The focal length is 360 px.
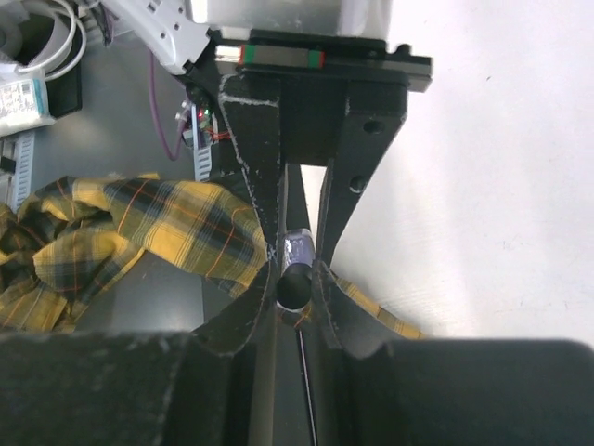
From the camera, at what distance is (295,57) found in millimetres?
127

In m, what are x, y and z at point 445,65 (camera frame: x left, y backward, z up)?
(-0.204, -0.500, 0.226)

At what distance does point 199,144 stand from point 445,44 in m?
0.394

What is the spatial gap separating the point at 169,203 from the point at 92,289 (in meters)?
0.196

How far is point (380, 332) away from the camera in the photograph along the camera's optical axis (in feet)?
0.261

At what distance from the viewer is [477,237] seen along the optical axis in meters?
0.432

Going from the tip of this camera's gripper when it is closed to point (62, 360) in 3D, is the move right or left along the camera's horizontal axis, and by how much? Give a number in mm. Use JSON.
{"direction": "left", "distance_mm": 20}

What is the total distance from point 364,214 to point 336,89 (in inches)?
13.87

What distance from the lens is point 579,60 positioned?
0.451 meters

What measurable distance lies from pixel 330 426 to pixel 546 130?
503 millimetres

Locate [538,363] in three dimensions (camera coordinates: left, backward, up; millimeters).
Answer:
(-22, -32, -12)

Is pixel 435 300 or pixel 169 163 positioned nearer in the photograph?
pixel 435 300

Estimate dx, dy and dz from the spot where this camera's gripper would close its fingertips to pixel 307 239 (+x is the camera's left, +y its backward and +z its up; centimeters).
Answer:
(-0.6, -3.9, 1.2)

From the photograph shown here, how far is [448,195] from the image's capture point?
454 mm

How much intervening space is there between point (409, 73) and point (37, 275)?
57.2 cm

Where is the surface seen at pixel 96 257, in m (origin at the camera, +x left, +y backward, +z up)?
(0.296, -0.529, -0.044)

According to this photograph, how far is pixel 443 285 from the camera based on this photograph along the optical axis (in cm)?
42.9

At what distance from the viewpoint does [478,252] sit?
0.428 metres

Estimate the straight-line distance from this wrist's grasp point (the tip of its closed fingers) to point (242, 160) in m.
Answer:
0.052

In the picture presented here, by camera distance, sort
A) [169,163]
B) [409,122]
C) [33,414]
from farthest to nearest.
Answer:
1. [169,163]
2. [409,122]
3. [33,414]

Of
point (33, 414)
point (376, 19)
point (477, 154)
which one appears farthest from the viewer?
point (477, 154)

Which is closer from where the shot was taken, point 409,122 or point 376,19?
point 376,19

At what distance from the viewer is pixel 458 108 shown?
1.572ft

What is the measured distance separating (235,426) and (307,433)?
16.61 inches

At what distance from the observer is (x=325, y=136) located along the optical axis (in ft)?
0.559

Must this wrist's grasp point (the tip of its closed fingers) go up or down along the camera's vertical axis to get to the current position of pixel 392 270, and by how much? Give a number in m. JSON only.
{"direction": "down", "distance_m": 0.036}

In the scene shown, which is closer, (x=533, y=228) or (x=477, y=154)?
(x=533, y=228)
